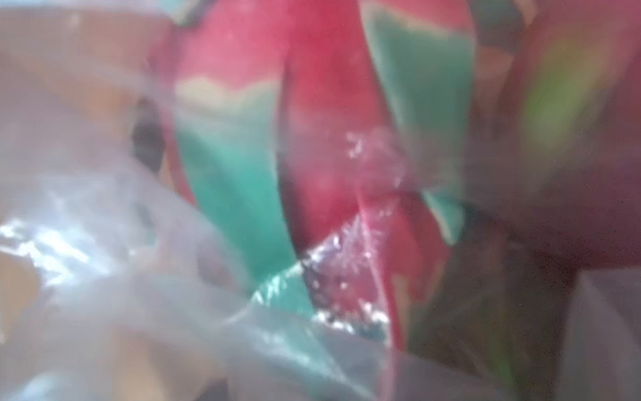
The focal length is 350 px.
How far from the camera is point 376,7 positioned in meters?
0.07

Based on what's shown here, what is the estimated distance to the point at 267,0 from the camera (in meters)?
0.07

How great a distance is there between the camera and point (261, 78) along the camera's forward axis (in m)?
0.07

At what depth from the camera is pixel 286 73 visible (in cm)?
7.3

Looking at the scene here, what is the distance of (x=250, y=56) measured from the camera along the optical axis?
0.07 m

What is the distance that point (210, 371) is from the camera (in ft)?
0.32
